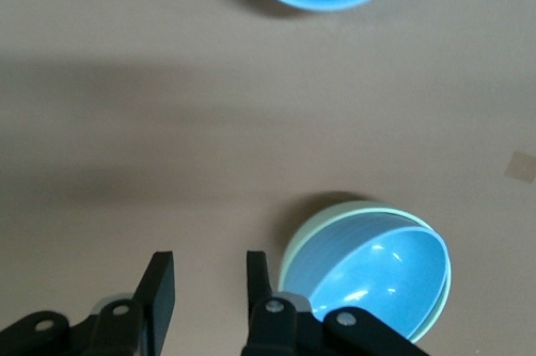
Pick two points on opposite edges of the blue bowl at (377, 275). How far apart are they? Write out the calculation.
Physical span ≈ 13.0 cm
Edges: (287, 246), (450, 285)
Span in the image = √((450 − 287)² + (285 − 246)²) = 168 px
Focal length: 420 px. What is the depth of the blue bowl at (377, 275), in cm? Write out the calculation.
Depth = focal length × physical span / span in the image = 420 × 13.0 / 168 = 32.5 cm
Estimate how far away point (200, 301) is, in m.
0.362
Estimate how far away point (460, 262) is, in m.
0.376
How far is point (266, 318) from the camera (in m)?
0.112
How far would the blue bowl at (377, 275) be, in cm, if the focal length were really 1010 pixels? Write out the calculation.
Depth = focal length × physical span / span in the image = 1010 × 13.0 / 168 = 78.2 cm
